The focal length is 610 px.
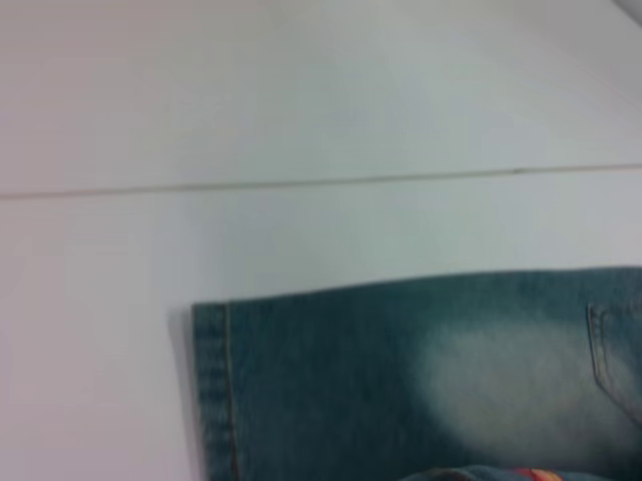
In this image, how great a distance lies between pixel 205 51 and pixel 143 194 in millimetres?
163

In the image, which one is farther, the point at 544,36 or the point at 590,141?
the point at 544,36

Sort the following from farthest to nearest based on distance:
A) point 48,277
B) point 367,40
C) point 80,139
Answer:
1. point 367,40
2. point 80,139
3. point 48,277

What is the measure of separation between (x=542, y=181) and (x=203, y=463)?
377mm

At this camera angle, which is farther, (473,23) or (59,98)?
(473,23)

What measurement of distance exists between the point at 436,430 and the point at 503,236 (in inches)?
7.20

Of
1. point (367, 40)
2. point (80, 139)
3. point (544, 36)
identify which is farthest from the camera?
point (544, 36)

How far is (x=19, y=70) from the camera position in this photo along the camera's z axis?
0.379 m

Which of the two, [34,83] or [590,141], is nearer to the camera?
[34,83]

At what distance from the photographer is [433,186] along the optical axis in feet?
1.491

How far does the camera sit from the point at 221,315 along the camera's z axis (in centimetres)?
31.1

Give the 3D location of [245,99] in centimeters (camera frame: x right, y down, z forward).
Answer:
(-5.0, -10.4, 44.0)

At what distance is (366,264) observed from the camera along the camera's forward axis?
1.233 ft

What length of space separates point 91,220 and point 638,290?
0.371m

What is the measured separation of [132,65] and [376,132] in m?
0.183

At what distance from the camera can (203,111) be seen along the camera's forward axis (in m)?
0.415

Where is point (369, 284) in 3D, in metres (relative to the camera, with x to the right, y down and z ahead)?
(0.033, 0.024, 0.362)

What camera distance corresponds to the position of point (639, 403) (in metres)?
0.371

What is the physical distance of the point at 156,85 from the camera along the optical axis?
1.364 ft

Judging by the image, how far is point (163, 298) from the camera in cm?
30.9

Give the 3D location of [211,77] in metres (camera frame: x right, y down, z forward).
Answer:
(-0.074, -0.120, 0.443)

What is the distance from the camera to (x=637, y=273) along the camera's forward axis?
17.99 inches

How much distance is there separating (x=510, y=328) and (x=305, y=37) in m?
0.303
